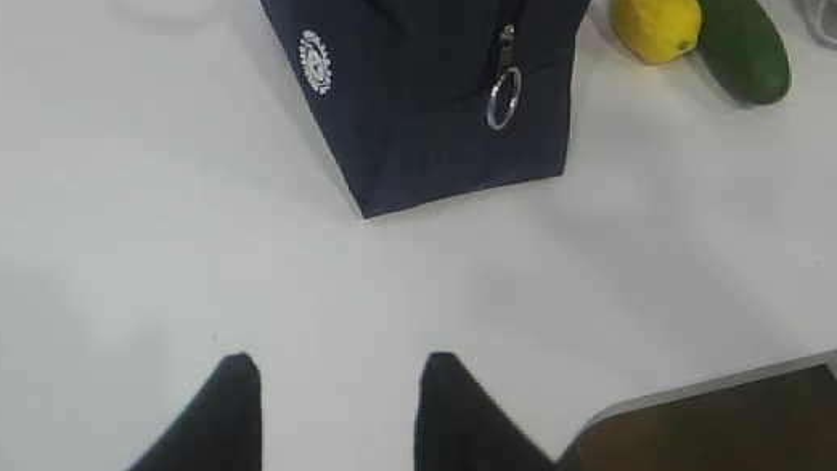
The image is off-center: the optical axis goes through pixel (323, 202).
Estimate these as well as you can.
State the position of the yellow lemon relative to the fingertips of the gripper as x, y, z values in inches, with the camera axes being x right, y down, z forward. (7.7, -5.7, 13.8)
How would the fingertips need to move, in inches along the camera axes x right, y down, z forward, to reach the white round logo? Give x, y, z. (-0.3, -4.4, 11.3)
